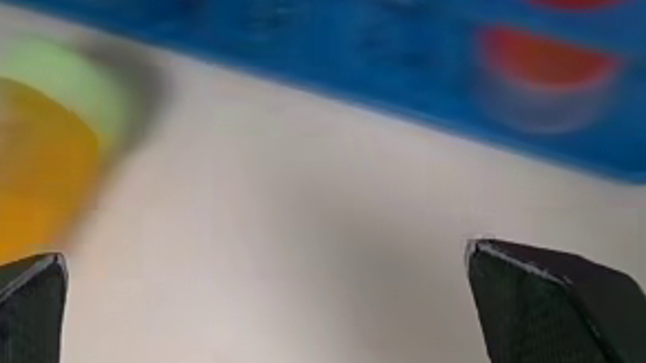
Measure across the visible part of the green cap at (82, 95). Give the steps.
Real span ≈ 3.4 cm
Edges: (11, 49), (134, 129)
Span in the image = √((134 - 11)² + (129 - 49)²) = 147 px
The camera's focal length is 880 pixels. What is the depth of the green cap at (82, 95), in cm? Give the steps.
Depth = focal length · real span / span in the image = 880 · 3.4 / 147 = 20.4 cm
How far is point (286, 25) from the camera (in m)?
0.212
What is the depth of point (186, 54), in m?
0.220
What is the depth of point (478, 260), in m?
0.106
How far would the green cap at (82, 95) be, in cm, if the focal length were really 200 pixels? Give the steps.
Depth = focal length · real span / span in the image = 200 · 3.4 / 147 = 4.6 cm
